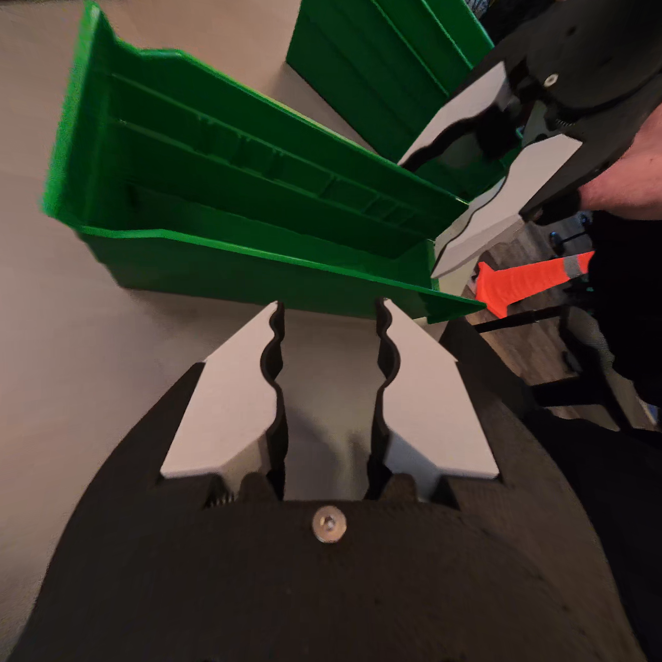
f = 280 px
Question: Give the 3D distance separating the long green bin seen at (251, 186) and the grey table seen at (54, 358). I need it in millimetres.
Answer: About 170 mm apart.

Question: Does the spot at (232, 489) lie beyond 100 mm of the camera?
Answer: no

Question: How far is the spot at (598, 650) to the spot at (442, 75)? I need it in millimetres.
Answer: My estimate is 397 mm.

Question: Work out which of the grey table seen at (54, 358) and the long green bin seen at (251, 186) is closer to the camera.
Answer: Closer: the grey table

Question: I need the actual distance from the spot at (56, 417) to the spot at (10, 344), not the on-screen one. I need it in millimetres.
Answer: Roughly 48 mm.

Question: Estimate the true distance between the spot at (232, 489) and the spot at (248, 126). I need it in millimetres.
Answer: Around 195 mm.

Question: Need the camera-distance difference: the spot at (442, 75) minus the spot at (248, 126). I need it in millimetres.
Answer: Around 113 mm deeper.

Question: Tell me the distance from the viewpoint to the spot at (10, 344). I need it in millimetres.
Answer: Depth: 157 mm.

